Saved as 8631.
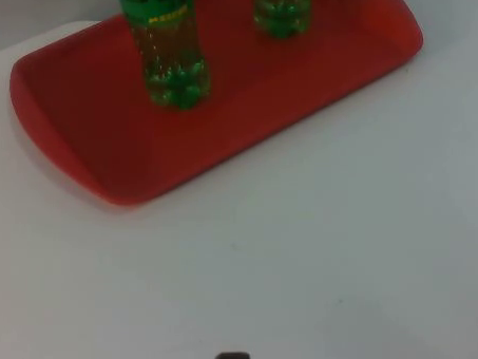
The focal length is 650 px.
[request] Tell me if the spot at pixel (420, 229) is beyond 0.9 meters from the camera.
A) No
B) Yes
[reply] A
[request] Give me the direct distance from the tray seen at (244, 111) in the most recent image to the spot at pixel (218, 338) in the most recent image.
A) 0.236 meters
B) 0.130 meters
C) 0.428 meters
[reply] A
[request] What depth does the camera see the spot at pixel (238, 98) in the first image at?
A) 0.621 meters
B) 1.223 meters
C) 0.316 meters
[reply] A
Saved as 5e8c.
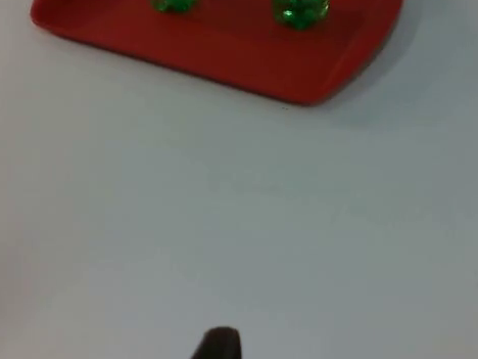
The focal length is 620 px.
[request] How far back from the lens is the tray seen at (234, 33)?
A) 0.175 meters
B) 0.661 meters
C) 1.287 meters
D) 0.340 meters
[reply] B
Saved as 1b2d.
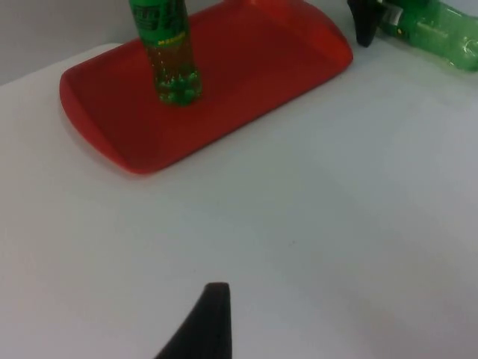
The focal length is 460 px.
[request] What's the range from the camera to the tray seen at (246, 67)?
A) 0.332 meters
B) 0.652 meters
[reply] B
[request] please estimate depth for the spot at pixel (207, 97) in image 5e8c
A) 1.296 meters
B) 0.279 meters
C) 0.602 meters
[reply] C
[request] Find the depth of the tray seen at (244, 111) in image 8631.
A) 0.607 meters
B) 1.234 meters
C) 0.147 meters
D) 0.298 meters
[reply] A
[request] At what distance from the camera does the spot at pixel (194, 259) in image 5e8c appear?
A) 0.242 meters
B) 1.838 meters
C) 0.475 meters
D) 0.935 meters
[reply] C
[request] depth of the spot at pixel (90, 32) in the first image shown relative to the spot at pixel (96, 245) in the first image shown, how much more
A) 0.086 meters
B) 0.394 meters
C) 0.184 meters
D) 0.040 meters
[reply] C
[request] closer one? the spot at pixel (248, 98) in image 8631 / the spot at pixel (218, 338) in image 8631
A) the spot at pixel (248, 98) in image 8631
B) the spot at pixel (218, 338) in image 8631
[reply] B
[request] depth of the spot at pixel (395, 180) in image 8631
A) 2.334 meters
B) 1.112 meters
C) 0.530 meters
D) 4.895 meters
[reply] C
